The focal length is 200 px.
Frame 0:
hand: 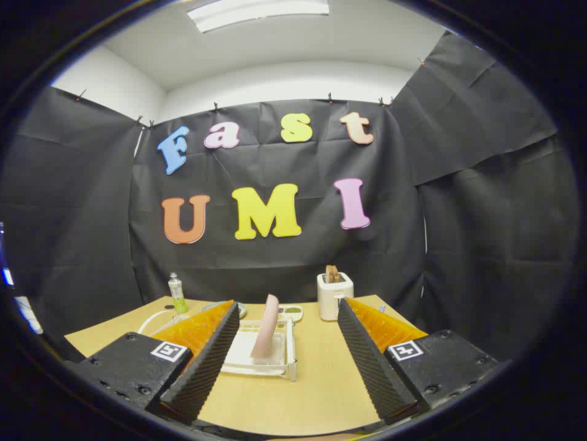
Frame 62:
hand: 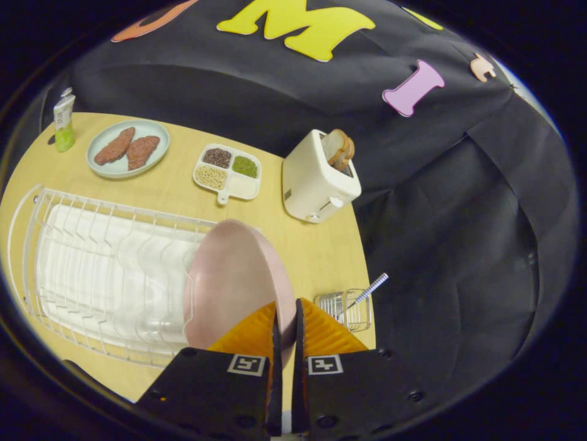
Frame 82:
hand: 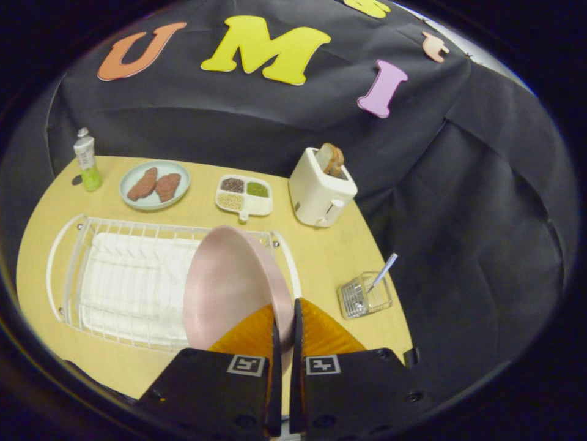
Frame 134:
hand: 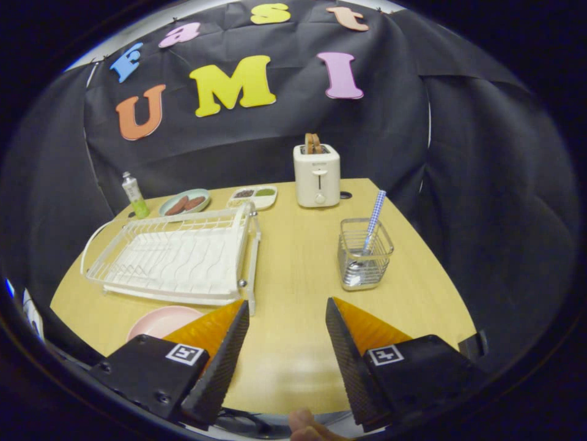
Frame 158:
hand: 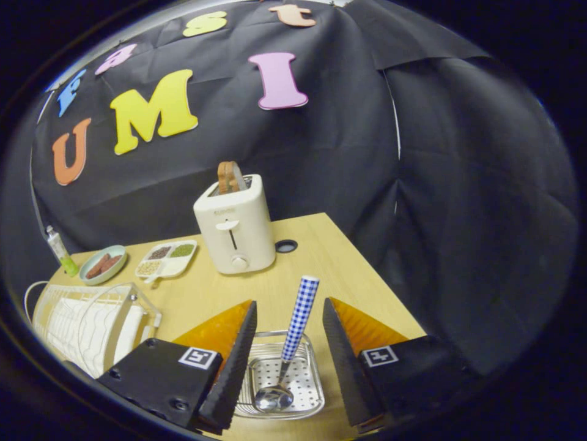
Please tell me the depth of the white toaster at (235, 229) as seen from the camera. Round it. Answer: ~31 cm
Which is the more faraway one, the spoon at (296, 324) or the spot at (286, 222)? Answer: The spot at (286, 222)
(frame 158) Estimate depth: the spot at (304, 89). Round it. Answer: ~50 cm
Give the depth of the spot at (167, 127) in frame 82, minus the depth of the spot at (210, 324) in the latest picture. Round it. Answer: 39 cm
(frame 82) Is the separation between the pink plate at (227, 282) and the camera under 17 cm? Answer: No
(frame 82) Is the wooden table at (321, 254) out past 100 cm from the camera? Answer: No
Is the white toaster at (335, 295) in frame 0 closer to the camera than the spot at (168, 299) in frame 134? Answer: No
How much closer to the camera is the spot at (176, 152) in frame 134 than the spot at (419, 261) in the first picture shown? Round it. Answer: 20 cm
